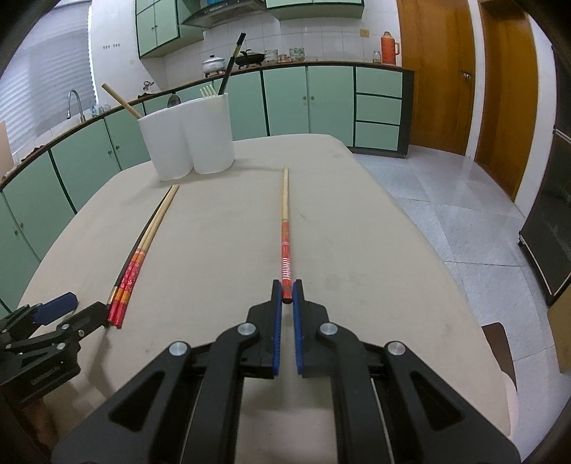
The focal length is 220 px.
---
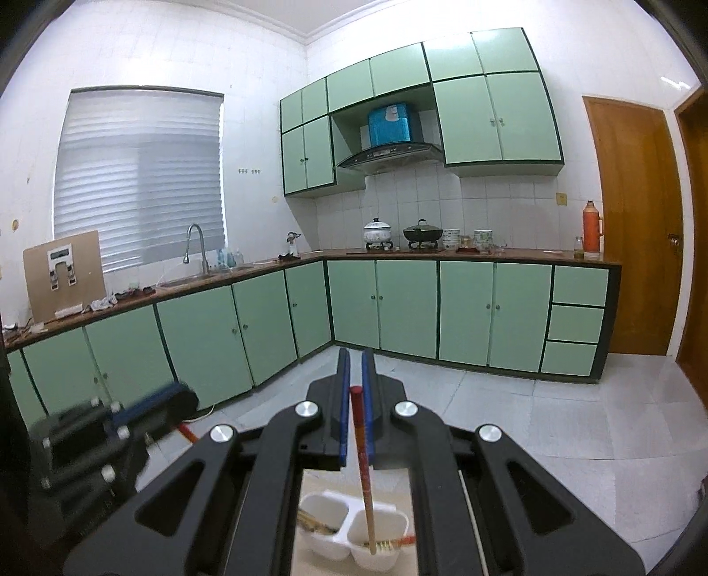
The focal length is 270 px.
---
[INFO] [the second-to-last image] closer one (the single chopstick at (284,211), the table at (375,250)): The table
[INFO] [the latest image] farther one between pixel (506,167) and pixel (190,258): Pixel (190,258)
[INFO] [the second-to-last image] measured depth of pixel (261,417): 9 cm
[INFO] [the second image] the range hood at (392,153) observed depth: 174 cm
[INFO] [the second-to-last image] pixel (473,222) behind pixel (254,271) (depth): 76 cm
